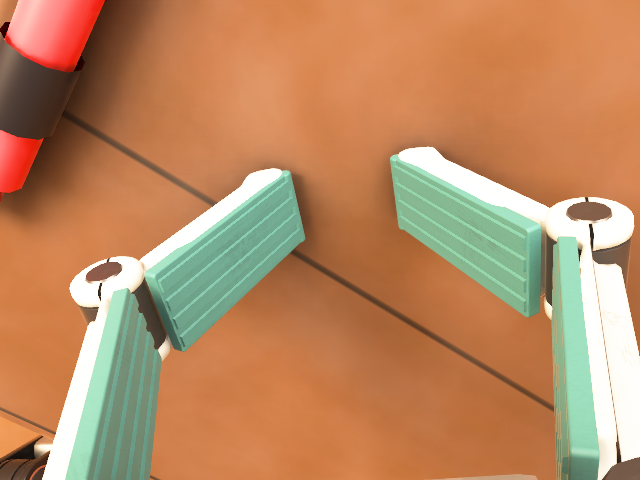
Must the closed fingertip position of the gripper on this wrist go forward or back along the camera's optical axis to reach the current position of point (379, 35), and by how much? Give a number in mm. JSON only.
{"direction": "back", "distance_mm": 18}

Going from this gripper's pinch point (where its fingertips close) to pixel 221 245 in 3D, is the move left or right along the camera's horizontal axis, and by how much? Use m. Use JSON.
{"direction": "left", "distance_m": 0.034}

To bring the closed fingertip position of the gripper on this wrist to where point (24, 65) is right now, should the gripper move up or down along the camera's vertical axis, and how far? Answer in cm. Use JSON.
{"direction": "up", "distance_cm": 3.3}

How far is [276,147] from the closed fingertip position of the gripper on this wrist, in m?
0.027

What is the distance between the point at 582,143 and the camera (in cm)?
16.5

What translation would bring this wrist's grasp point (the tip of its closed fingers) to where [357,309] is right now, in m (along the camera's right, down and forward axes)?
(0.006, 0.035, 0.030)

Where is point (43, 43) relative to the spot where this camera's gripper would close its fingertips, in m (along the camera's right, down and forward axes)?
(-0.077, -0.039, -0.029)

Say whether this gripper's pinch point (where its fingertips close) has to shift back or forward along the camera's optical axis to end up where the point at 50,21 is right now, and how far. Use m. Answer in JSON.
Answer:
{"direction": "back", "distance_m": 0.032}

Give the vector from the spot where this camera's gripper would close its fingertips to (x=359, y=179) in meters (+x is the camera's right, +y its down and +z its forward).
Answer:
(0.004, -0.008, 0.004)

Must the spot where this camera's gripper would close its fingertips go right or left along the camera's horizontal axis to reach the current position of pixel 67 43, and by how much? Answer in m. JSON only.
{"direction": "left", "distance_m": 0.072}

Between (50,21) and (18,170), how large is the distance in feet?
0.156

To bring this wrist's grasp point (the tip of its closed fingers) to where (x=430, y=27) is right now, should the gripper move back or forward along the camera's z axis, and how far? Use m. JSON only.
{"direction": "back", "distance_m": 0.020}

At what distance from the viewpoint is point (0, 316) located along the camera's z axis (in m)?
0.214

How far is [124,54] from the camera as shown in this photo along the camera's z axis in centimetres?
16.0

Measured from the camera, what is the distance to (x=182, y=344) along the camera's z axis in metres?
0.142

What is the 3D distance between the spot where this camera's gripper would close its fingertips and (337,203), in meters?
0.009

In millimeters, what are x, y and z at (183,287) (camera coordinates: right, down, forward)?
(-33, 12, 139)

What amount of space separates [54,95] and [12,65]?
0.039 feet

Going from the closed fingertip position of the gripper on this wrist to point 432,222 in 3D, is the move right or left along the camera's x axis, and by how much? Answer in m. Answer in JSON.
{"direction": "right", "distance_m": 0.023}
